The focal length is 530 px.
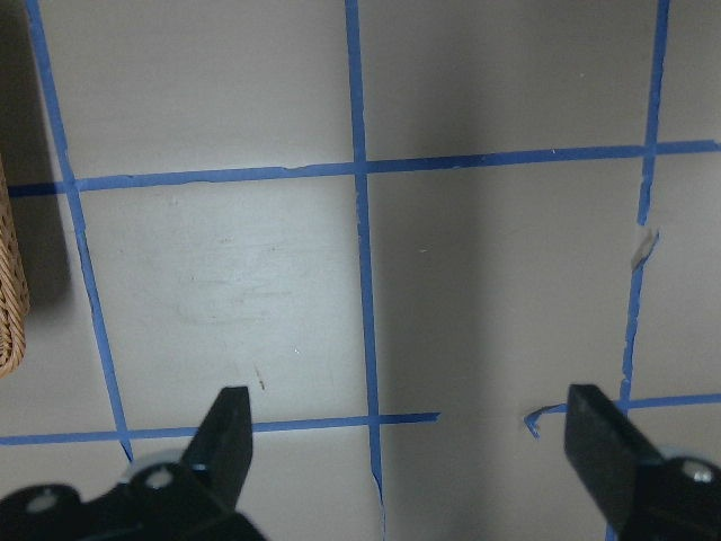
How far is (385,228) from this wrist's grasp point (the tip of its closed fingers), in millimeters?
299

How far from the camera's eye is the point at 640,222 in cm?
45.3

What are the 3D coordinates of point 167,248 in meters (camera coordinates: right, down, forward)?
(-0.172, -0.017, 0.449)

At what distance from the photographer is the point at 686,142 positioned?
1.427 feet

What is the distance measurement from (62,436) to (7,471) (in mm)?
71

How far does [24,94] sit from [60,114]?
3.0 centimetres

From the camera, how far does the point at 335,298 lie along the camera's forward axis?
46.6cm

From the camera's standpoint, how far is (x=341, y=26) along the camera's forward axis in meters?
0.403

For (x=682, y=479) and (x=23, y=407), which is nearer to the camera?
(x=682, y=479)

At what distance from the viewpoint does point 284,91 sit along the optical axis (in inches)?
16.37

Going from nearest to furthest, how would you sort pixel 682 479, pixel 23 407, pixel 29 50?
pixel 682 479
pixel 29 50
pixel 23 407

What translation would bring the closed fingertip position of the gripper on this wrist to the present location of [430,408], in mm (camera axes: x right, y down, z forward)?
(47, 94, 340)

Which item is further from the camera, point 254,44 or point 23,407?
point 23,407

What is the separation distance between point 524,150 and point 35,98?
0.392m

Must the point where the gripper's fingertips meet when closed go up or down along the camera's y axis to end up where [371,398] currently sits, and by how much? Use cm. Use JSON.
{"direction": "down", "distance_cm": 8.3}

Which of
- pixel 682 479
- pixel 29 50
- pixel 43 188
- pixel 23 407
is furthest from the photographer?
pixel 23 407

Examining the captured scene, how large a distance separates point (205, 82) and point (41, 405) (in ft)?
1.095

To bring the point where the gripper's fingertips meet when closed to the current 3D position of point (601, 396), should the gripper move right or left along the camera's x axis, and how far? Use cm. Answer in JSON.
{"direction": "right", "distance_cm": 4.7}

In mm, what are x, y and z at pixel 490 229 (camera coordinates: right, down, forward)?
(104, -34, 452)

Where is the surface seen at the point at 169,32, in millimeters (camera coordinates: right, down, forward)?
(-153, -181, 401)

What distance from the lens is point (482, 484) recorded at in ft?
1.721

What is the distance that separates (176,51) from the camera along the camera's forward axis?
15.95 inches

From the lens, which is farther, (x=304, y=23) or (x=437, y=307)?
(x=437, y=307)

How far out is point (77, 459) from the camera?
50.6 cm

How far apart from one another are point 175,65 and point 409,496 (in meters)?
0.446

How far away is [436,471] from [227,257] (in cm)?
29.0

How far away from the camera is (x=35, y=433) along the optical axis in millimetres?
496
